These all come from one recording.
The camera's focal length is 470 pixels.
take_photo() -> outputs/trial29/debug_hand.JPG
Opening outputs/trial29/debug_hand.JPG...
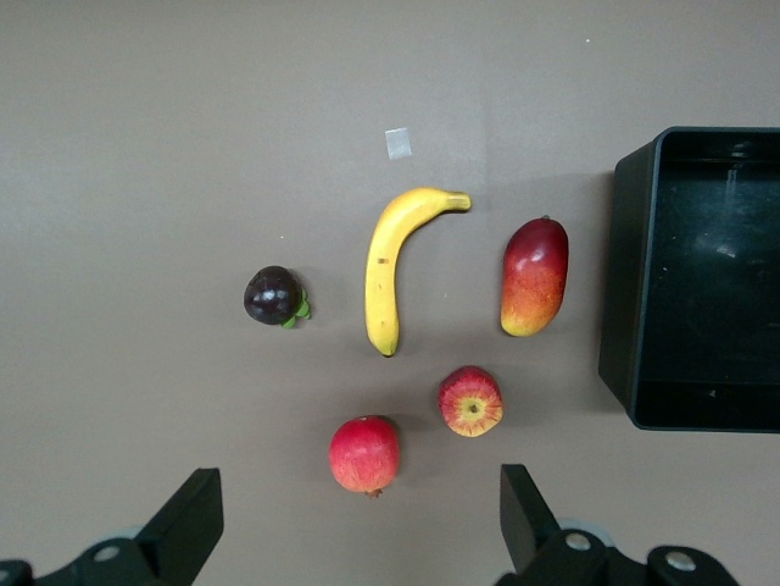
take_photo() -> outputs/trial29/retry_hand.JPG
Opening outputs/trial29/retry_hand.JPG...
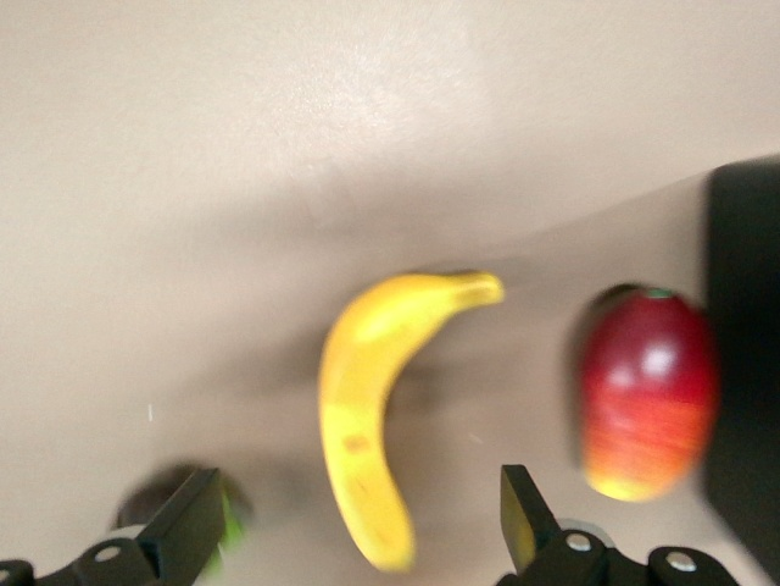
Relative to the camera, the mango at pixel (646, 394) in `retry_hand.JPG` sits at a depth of 22.4 centimetres.
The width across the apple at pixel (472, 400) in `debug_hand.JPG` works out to 6.3 centimetres.
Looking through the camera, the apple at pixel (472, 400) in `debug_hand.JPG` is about 47.6 centimetres away.
